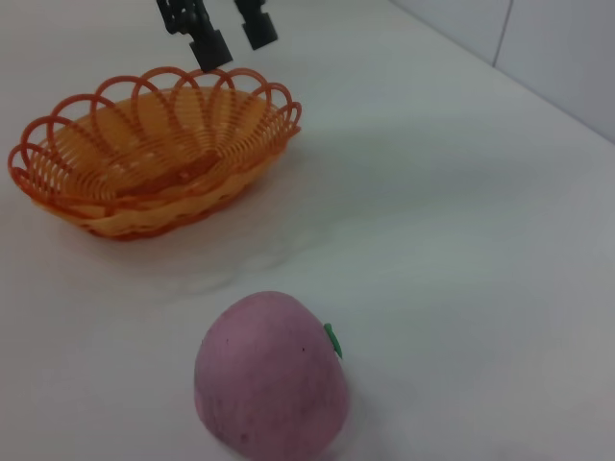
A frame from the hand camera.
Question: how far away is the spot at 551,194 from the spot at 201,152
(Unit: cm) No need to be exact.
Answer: 23 centimetres.

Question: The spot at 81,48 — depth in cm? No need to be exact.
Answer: 52 centimetres.

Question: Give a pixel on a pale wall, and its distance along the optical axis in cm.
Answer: 557,49, 48 centimetres

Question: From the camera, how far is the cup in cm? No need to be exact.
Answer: The camera can't see the cup from here.

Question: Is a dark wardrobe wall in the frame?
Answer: No.

